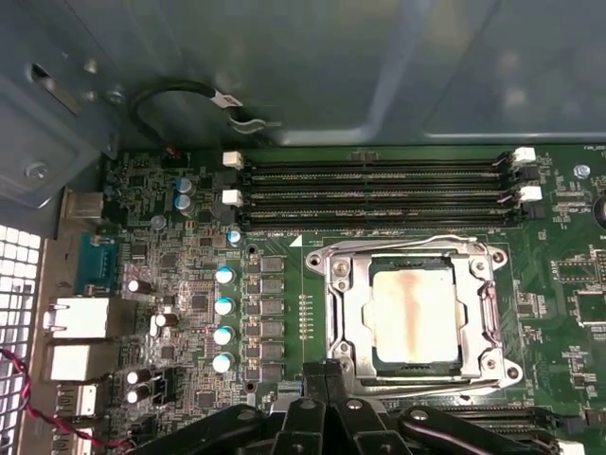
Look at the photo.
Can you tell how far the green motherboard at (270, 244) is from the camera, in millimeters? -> Roughly 194 millimeters from the viewpoint.
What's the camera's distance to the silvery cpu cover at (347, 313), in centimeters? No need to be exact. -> About 18 centimeters from the camera.
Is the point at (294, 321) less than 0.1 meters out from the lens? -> Nope.
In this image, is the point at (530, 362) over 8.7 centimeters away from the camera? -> Yep.
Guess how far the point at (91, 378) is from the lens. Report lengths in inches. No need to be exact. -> It's 7 inches away.
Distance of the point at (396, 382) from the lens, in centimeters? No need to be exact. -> Approximately 18 centimeters.
